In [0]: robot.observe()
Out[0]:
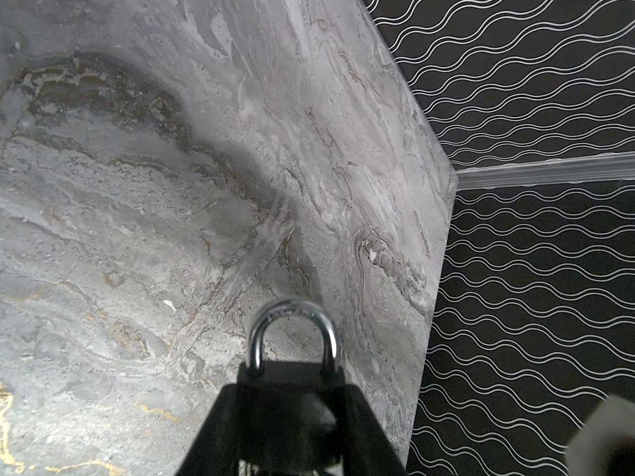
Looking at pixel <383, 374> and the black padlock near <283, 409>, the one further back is pixel <383, 374>.
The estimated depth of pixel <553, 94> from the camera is 55.5cm.
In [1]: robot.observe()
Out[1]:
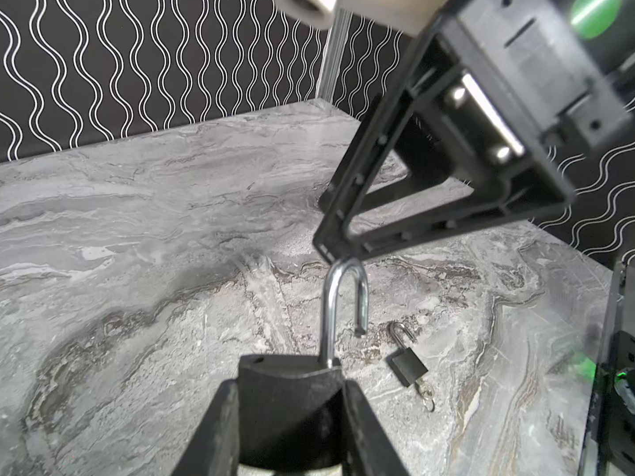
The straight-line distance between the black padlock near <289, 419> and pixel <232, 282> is 28.2cm.
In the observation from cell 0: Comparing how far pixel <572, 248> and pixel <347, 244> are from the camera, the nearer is pixel <347, 244>.
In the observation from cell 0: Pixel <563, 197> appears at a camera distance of 68.0cm.
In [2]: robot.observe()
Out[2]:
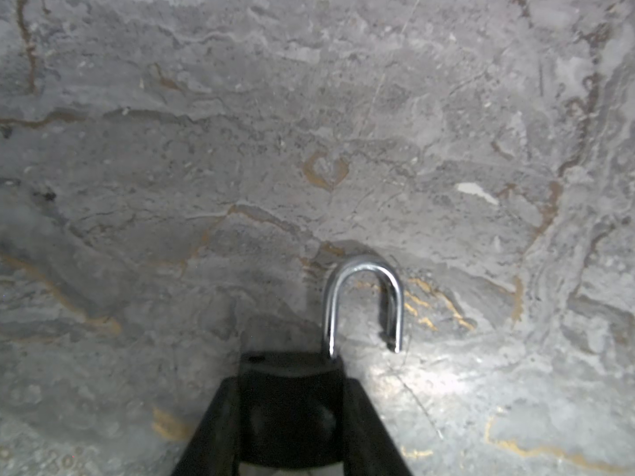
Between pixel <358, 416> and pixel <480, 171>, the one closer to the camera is pixel <358, 416>.
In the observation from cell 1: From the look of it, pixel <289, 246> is 41.3cm from the camera.
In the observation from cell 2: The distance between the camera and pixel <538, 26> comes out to 10.3cm.
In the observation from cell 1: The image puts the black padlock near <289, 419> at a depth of 8.5cm.
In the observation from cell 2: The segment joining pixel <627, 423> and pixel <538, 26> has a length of 12.8cm.
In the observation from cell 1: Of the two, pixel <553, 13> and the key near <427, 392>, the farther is the key near <427, 392>.
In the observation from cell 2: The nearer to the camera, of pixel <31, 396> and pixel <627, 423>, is pixel <31, 396>.
